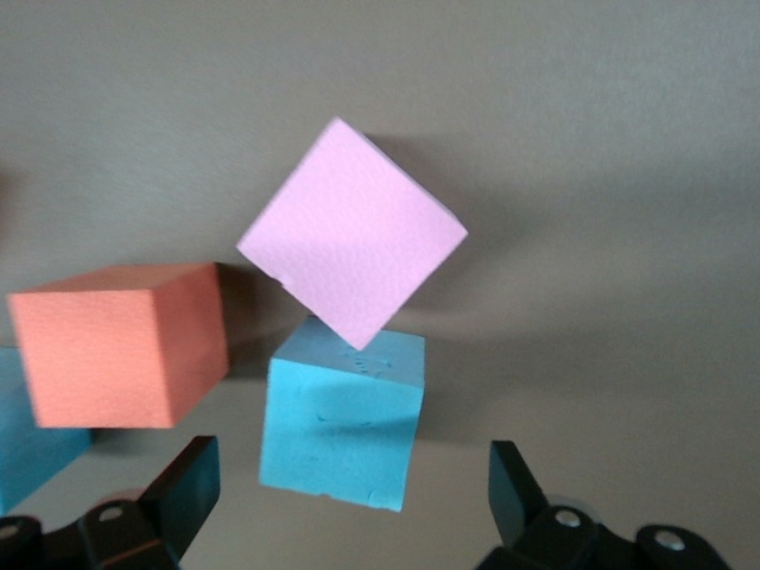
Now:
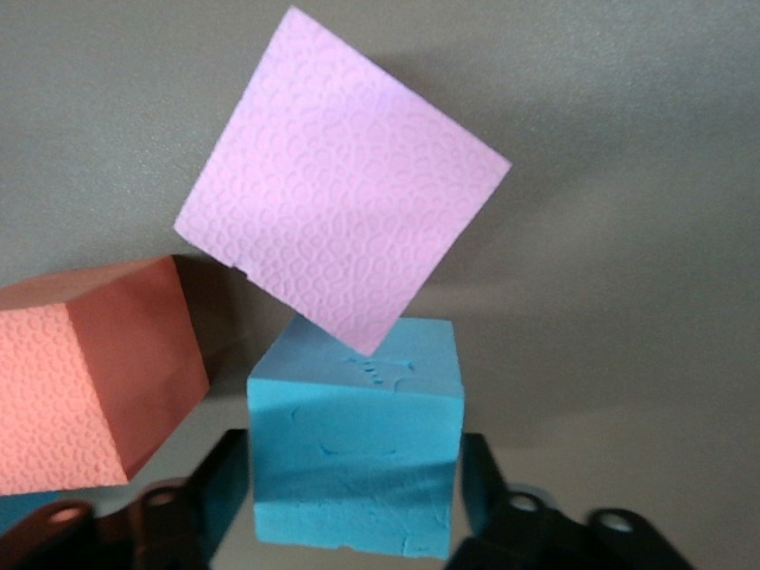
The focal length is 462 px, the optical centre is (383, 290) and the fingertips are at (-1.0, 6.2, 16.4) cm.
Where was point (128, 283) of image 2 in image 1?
[187, 280]
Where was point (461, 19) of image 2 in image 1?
[452, 118]
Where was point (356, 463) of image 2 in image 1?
[341, 430]
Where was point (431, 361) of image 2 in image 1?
[404, 362]
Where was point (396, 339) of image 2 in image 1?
[380, 344]
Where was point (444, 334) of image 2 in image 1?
[417, 345]
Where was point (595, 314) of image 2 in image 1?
[534, 343]
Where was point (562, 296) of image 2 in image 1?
[510, 327]
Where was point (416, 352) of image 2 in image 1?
[394, 355]
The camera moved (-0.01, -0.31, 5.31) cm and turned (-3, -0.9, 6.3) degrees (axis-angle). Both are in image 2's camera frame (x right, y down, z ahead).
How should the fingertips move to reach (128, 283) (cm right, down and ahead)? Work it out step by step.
In image 1: (187, 280)
Lens distortion: small
Without the rotation = (187, 280) rotated by (3, 0.9, -6.3) degrees = (194, 277)
Parallax in x = 194 - 128 = 66 px
Pixels from centre = 194 - 383 = -189 px
Depth = (focal length × move right - pixels from centre × move ahead) / parallax = (462 × (-0.01) - (-189) × 5.31) / 66 = (-4.62 - (-1003.59)) / 66 = 998.97 / 66 = 15.1 cm
Right of the camera = (x - centre x) × depth / focal length = (128 - 383) × 15.1 / 462 = -8.3 cm
Down from the camera = (y - centre y) × depth / focal length = (283 - 290) × 15.1 / 462 = -0.2 cm
From the fingertips = (right, down, depth) - fingertips = (-8.3, -0.2, 15.1) - (-1.0, 6.2, 16.4) = (-7.3, -6.4, -1.3) cm
Would closing now pinch that exact spot? no
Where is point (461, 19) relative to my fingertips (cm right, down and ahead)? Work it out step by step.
In image 1: (452, 118)
Lens distortion: small
Without the rotation = (452, 118) rotated by (3, 0.9, -6.3) degrees = (440, 82)
Parallax in y = 82 - 19 = 63 px
Pixels from centre = 82 - 290 = -208 px
Depth = (focal length × move down - pixels from centre × move ahead) / parallax = (462 × (-0.31) - (-208) × 5.31) / 63 = (-143.22 - (-1104.48)) / 63 = 961.26 / 63 = 15.3 cm
Right of the camera = (x - centre x) × depth / focal length = (461 - 383) × 15.3 / 462 = 2.6 cm
Down from the camera = (y - centre y) × depth / focal length = (19 - 290) × 15.3 / 462 = -9.0 cm
From the fingertips = (right, down, depth) - fingertips = (2.6, -9.0, 15.3) - (-1.0, 6.2, 16.4) = (3.6, -15.2, -1.1) cm
Would closing now pinch that exact spot? no
